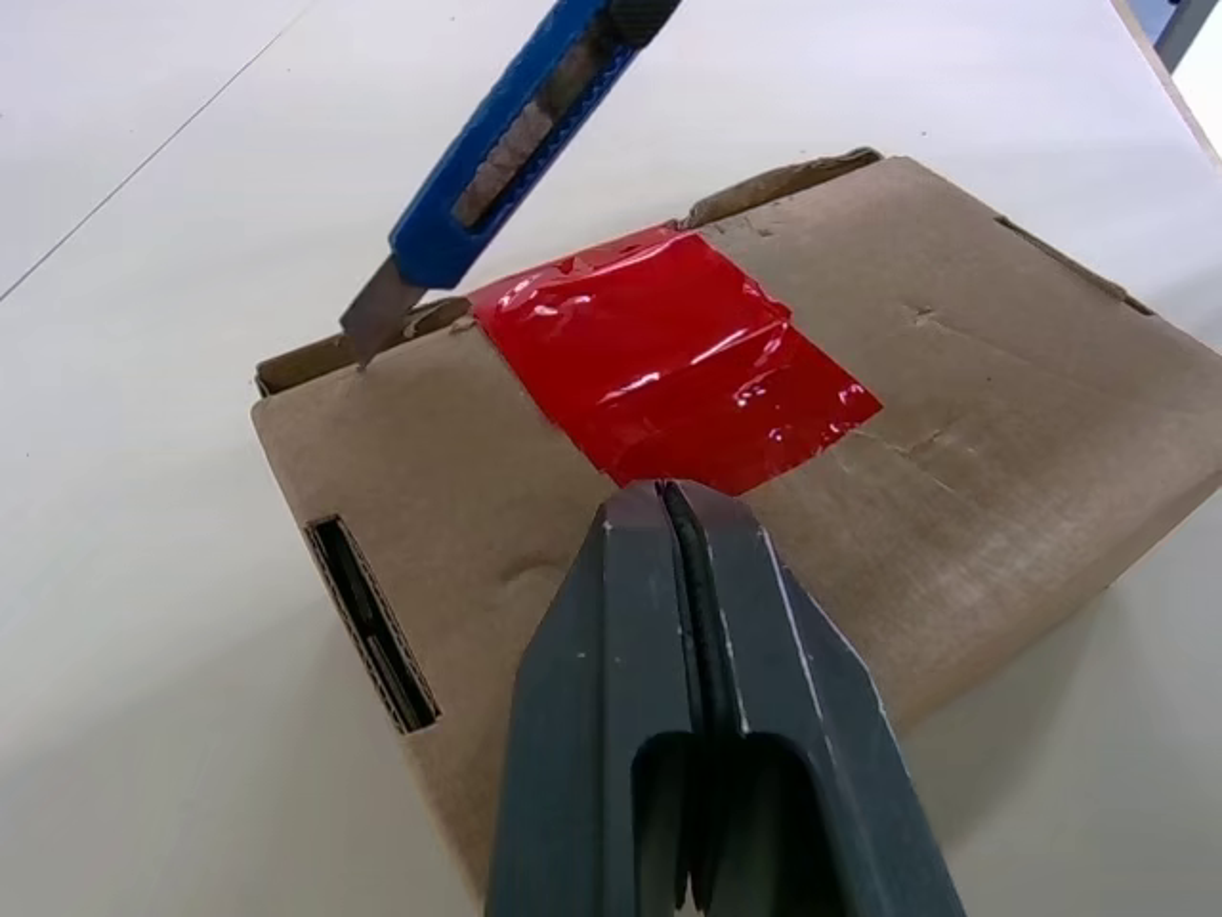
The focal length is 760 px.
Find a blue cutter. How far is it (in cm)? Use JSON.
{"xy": [503, 157], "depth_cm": 11.2}
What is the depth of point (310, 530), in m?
0.11
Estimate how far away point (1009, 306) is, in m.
0.14
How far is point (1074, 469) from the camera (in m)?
0.11
